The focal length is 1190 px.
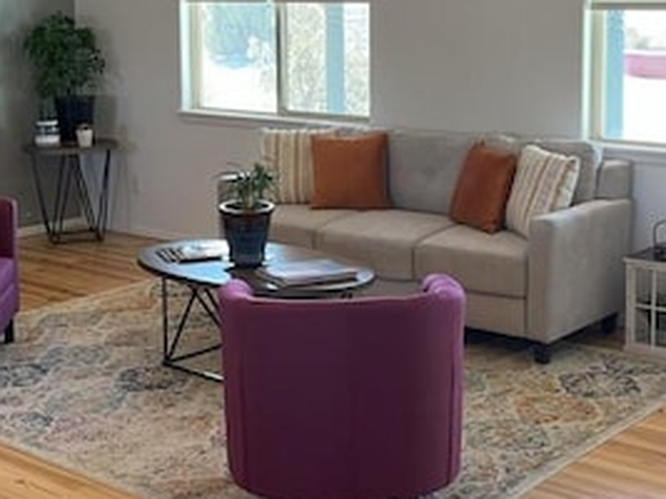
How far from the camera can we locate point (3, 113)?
7.83 m

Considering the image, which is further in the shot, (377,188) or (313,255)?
(377,188)

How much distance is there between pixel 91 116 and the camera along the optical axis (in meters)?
8.01

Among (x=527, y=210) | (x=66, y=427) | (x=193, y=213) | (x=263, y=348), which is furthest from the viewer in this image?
(x=193, y=213)

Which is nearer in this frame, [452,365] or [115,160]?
[452,365]

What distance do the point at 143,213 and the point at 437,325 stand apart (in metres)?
4.89

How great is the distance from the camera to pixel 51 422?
15.2ft

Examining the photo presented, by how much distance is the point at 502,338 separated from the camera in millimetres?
5679

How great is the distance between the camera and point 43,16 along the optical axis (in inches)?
314

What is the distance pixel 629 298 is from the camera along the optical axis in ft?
18.0

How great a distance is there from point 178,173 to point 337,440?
14.9ft

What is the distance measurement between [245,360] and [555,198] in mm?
2337

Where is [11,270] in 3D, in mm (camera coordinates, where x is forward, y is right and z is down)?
(5356, -1448, 92)

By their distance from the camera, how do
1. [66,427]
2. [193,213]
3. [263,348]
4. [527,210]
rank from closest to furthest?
[263,348] → [66,427] → [527,210] → [193,213]

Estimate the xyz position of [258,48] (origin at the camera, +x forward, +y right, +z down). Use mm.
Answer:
(7348, -468, -1256)

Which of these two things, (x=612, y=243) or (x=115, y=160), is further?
(x=115, y=160)

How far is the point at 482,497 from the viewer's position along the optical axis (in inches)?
155

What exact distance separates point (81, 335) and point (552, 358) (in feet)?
7.30

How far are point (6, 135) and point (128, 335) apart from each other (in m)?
2.71

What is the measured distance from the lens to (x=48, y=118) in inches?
315

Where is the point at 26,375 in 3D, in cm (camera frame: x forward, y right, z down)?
(518, -132, 54)

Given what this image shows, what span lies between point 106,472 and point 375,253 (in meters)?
1.92

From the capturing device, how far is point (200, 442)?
14.4 ft
